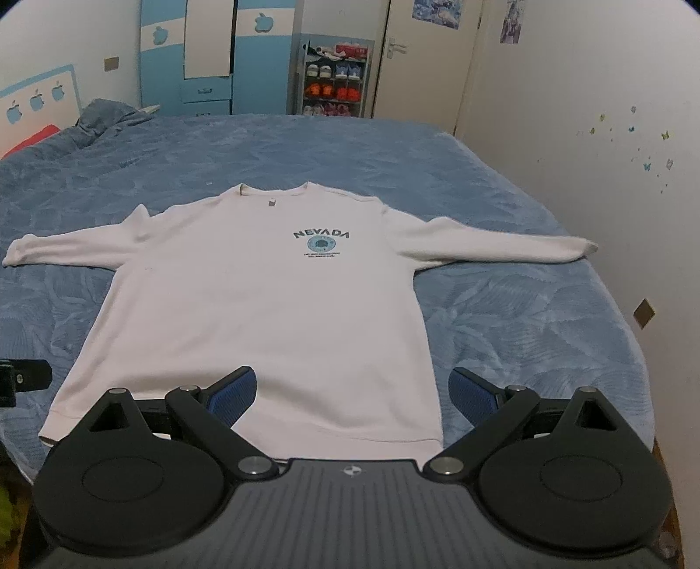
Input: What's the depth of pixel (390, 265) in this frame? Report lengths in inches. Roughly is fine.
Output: Approximately 20 inches.
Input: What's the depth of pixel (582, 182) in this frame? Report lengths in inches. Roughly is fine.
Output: Approximately 51 inches.
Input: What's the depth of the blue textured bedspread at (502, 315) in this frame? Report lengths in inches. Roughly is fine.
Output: Approximately 18 inches.
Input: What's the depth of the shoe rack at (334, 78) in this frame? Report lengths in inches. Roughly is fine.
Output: Approximately 83 inches.
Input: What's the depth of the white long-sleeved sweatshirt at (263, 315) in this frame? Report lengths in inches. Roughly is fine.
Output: Approximately 15 inches.
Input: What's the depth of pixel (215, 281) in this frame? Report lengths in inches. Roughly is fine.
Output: Approximately 17 inches.
